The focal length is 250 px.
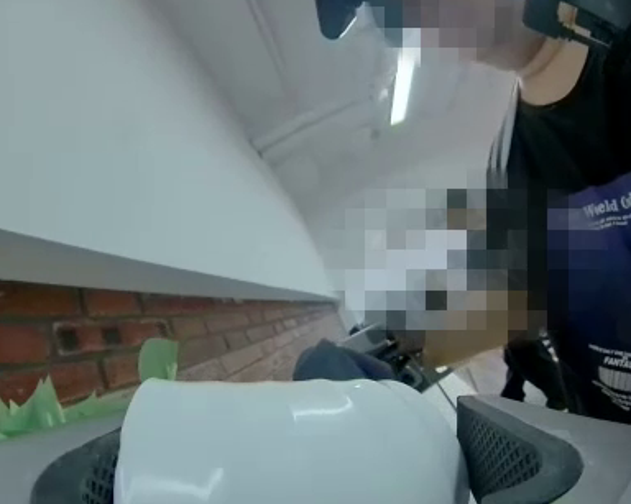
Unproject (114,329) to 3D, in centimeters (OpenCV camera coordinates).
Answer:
(-33.7, 12.0, 33.7)

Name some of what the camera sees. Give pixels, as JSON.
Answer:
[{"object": "dark shirt", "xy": [625, 243]}]

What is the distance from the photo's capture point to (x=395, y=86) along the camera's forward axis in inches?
83.74

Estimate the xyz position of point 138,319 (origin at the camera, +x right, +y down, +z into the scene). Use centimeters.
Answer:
(-33.1, 11.8, 39.8)

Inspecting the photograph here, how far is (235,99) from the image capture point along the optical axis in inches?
74.48

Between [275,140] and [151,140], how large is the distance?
1.890 m

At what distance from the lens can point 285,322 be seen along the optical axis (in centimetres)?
117.5

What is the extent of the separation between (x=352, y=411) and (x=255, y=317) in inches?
34.98

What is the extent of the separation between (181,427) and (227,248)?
22.83 inches

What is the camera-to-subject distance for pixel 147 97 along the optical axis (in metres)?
0.512

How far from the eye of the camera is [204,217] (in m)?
0.555

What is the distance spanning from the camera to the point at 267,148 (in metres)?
2.242

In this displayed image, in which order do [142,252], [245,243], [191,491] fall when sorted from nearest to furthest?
[191,491]
[142,252]
[245,243]

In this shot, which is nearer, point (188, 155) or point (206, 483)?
point (206, 483)

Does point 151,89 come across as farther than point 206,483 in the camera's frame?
Yes

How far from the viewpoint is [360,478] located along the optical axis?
0.043 meters

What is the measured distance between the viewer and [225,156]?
1027 mm

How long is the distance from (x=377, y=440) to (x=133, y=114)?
0.640 m
